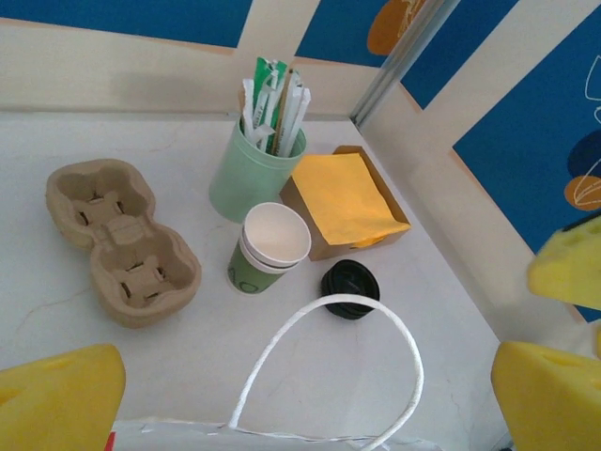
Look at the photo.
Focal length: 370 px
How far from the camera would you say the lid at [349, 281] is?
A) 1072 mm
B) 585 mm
B) 585 mm
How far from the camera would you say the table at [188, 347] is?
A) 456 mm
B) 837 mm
A) 456 mm
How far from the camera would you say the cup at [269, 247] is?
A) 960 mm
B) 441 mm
B) 441 mm
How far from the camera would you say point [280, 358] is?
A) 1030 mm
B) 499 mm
B) 499 mm
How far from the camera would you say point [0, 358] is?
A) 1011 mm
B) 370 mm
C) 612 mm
B) 370 mm
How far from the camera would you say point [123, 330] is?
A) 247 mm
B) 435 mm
B) 435 mm
